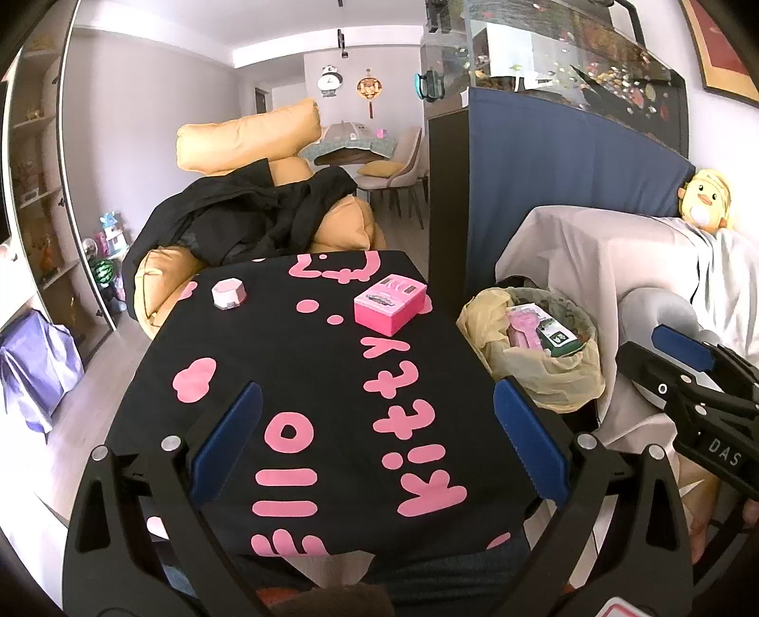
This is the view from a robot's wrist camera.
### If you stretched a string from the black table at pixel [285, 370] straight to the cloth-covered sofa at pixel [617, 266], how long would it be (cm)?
57.6 centimeters

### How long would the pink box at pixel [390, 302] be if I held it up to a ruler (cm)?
12.3 centimeters

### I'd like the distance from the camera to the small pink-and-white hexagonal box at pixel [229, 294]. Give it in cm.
49.6 centimeters

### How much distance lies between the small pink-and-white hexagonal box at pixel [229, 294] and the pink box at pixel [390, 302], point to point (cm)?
30.2 centimeters

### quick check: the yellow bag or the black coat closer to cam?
the yellow bag

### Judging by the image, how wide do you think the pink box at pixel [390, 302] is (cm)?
8.3 centimeters

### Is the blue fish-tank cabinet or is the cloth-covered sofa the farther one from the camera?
the blue fish-tank cabinet

